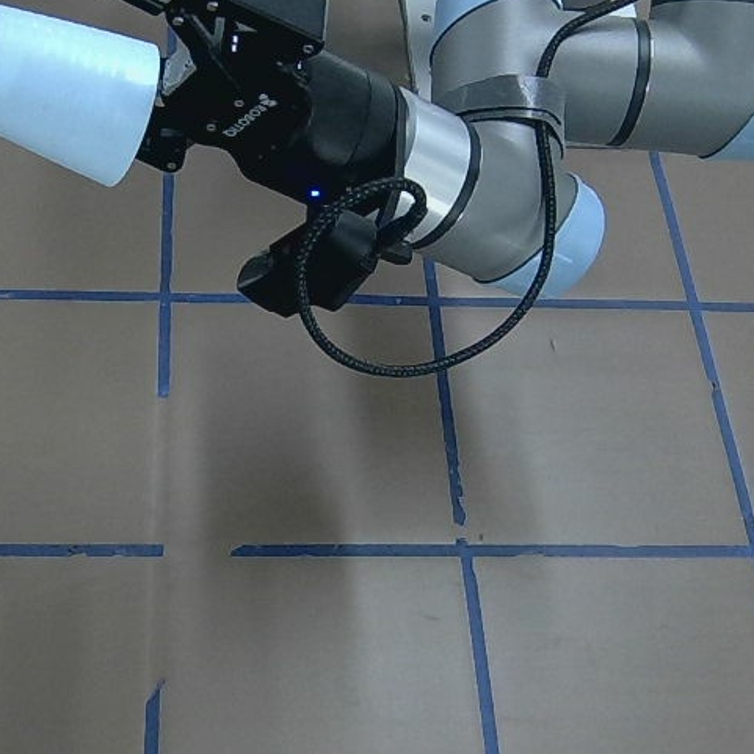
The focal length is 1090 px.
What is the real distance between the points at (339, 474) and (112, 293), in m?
0.260
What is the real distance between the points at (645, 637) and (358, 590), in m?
0.223
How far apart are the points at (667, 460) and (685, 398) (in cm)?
6.6
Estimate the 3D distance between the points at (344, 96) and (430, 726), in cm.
47.9
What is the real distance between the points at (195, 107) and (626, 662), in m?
0.548
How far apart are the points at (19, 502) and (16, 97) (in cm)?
41.8
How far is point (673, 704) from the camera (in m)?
0.811
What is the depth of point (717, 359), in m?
0.964
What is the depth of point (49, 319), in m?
0.952
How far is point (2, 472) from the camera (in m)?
0.879
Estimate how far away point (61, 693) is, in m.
0.796
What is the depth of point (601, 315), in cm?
98.5
